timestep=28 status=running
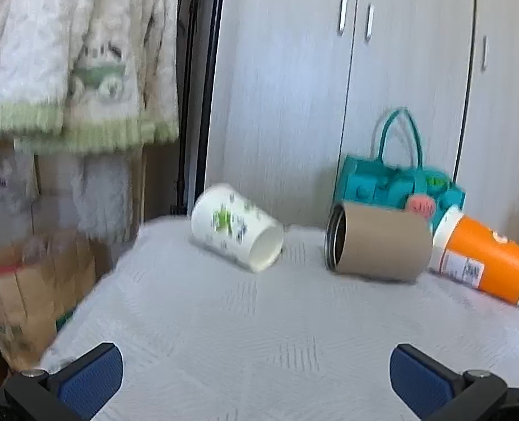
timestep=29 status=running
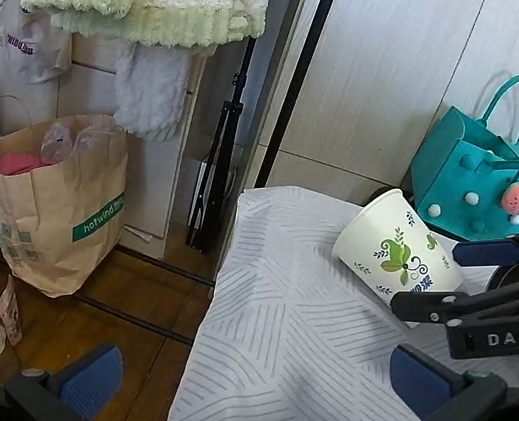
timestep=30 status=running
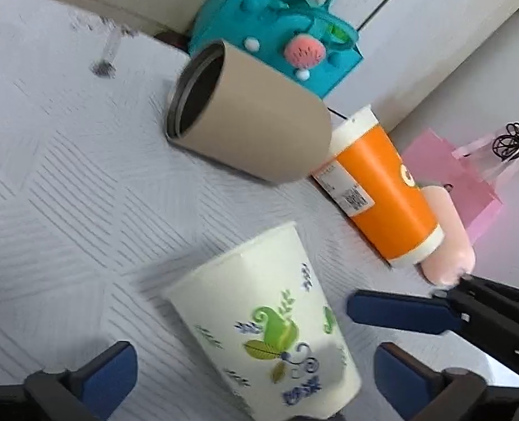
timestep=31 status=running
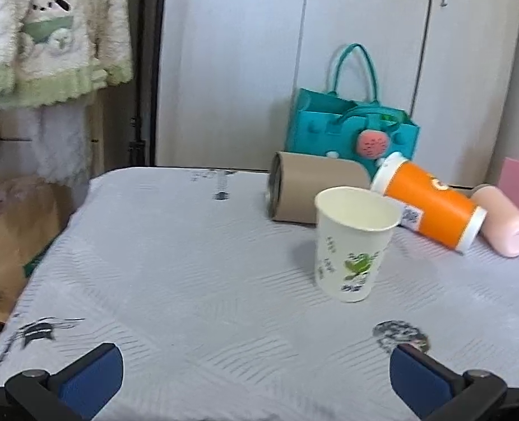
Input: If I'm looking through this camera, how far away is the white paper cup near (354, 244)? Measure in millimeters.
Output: roughly 316 mm
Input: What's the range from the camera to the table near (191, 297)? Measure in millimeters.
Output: roughly 328 mm
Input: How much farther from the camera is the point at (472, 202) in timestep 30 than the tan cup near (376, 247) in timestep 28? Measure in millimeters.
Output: 472 mm
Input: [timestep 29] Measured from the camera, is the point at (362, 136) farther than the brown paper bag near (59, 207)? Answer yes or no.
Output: yes
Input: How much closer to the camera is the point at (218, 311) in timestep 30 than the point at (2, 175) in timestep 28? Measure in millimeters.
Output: 914 mm
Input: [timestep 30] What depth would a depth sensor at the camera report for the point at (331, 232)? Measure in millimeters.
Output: roughly 341 mm
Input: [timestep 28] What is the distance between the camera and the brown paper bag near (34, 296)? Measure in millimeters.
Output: roughly 868 mm
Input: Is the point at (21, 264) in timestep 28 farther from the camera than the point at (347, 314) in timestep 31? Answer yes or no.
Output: yes
